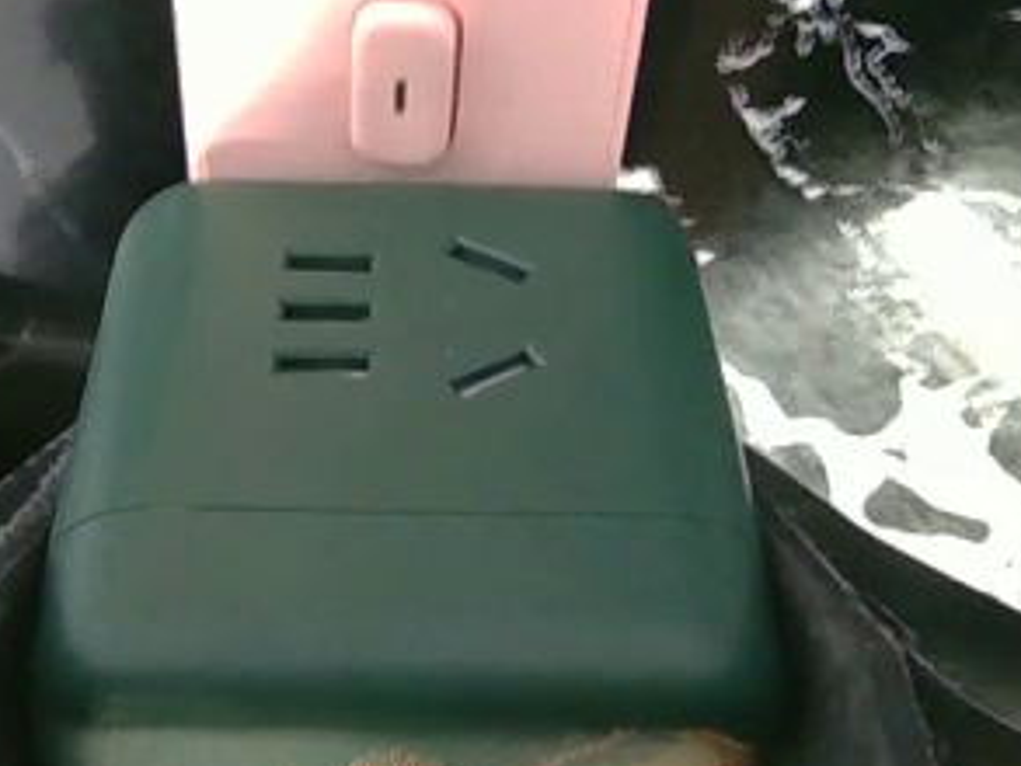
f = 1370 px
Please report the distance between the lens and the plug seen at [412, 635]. roughly 0.097 metres
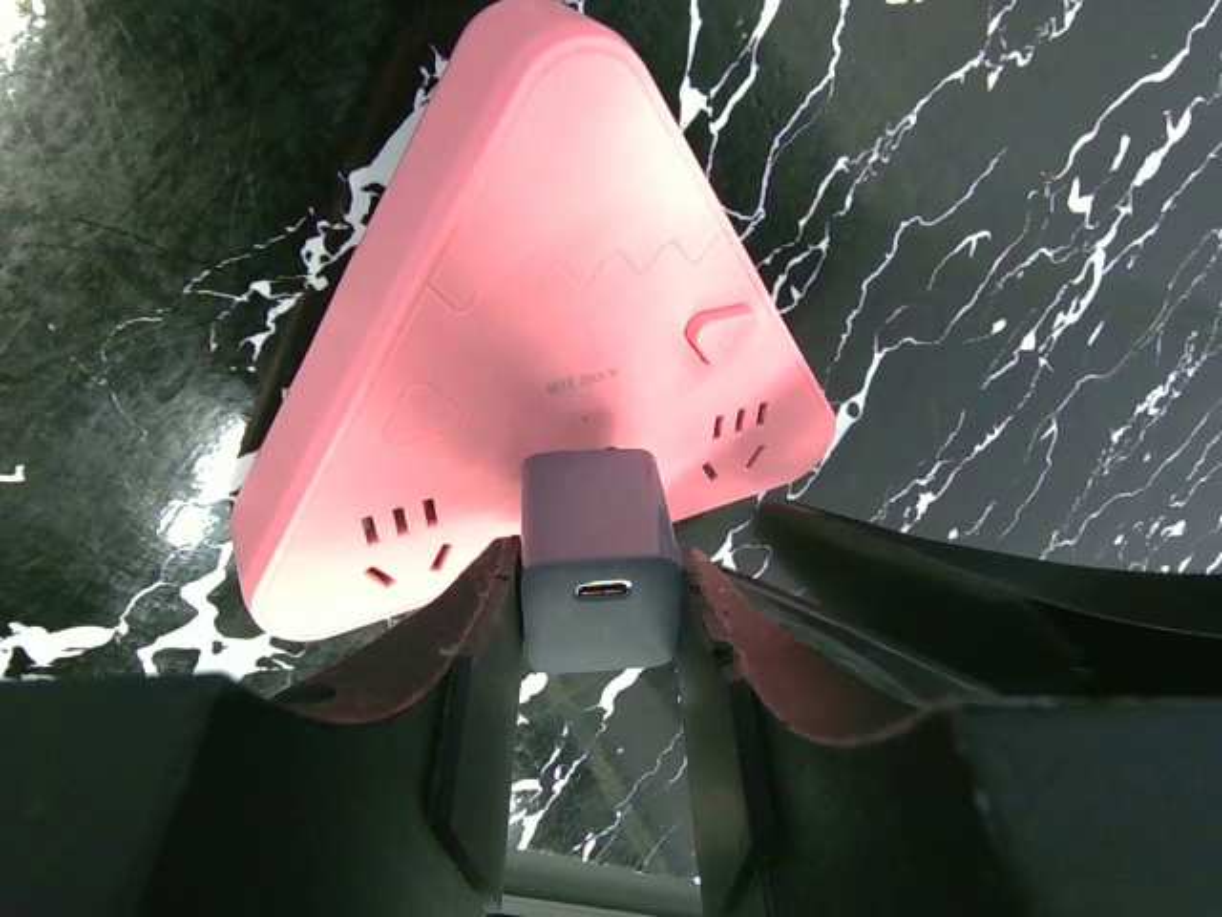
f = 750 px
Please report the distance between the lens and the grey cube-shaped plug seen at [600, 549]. roughly 0.130 metres
